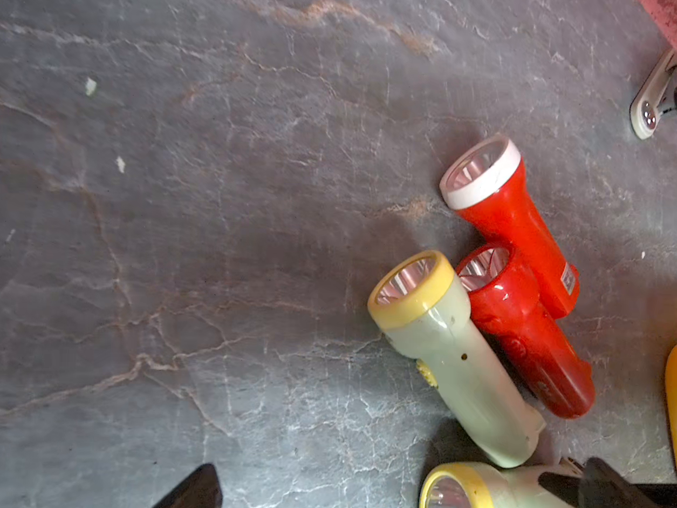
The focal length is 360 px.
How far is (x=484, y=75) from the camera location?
0.253 m

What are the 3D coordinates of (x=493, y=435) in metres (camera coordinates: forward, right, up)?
(0.177, 0.082, -0.090)

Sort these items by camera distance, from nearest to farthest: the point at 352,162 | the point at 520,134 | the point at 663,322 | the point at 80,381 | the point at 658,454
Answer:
1. the point at 80,381
2. the point at 352,162
3. the point at 520,134
4. the point at 658,454
5. the point at 663,322

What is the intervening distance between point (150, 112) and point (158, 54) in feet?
0.081

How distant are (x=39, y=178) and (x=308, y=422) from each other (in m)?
0.136

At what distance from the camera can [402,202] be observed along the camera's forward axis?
0.691ft

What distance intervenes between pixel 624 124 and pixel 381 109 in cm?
29.0

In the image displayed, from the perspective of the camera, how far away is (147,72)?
0.170m

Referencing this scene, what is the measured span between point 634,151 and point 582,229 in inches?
5.35

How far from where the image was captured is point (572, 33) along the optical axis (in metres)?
0.309

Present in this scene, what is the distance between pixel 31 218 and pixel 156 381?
68 mm

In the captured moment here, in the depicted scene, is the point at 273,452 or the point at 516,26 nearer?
the point at 273,452

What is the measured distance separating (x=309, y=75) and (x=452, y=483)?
0.682 ft

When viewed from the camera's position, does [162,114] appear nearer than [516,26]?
Yes

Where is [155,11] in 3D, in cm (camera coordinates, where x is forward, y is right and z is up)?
(17.5, -7.5, 9.6)

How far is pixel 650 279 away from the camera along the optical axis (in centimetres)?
31.5

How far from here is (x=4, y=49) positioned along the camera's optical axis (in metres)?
0.154

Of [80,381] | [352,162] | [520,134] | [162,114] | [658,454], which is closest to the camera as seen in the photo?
[80,381]

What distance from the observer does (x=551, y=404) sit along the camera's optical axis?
0.210 metres

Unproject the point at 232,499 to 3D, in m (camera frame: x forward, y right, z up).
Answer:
(0.157, -0.042, -0.096)

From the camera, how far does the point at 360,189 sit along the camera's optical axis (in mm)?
201

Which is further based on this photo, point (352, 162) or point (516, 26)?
point (516, 26)

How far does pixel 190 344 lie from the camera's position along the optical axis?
16.0 centimetres
